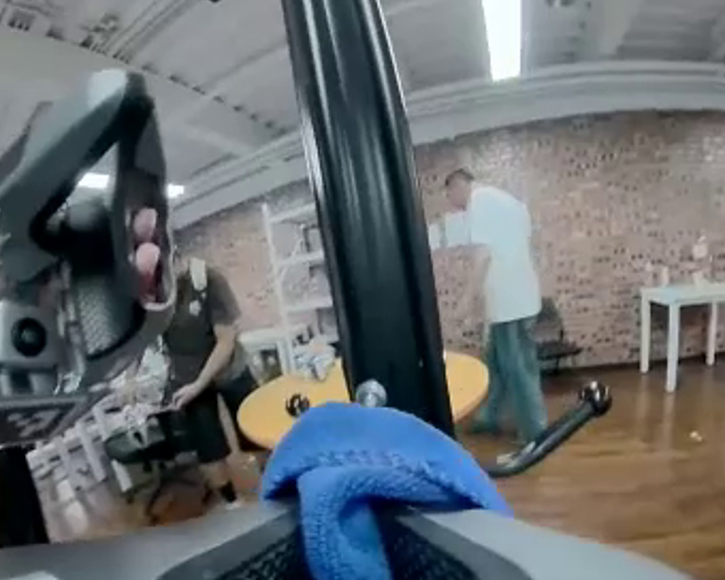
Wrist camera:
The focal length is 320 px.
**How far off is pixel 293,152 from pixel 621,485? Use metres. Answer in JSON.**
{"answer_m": 3.93}

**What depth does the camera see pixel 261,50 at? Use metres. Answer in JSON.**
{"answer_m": 2.19}

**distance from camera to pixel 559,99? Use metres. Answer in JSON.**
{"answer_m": 2.58}

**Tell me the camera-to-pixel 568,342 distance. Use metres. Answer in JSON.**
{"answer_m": 2.82}

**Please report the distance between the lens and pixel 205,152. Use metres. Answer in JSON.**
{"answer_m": 3.48}

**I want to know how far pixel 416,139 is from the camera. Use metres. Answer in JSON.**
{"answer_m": 3.09}

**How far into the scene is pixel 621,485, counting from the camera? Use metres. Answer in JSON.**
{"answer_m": 1.22}

